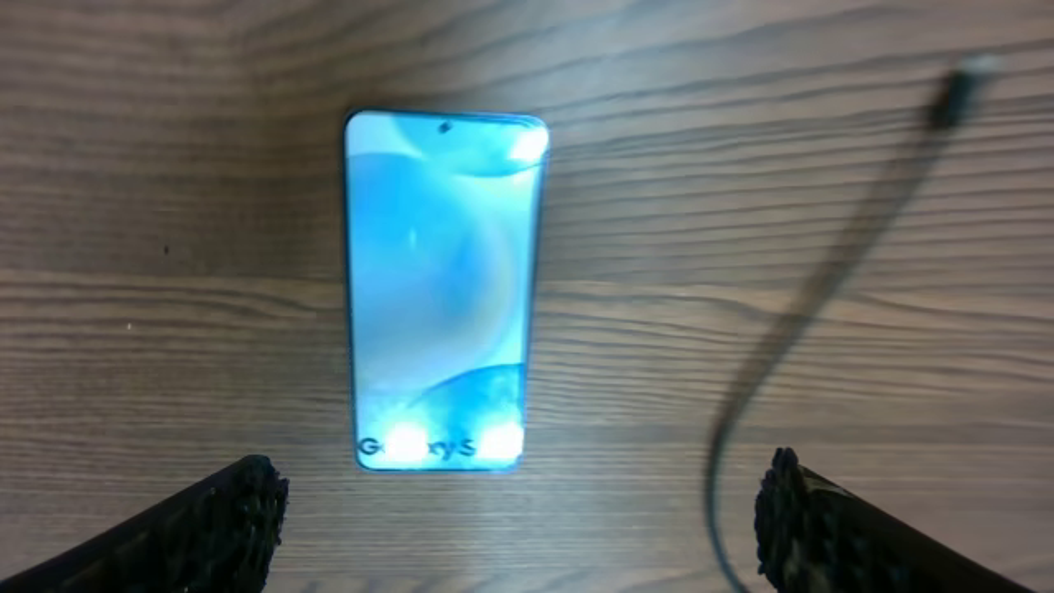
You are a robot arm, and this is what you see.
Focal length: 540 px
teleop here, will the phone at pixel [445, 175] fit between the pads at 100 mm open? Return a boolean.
True
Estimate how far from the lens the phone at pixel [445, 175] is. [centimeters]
I'd say 20.2 cm.
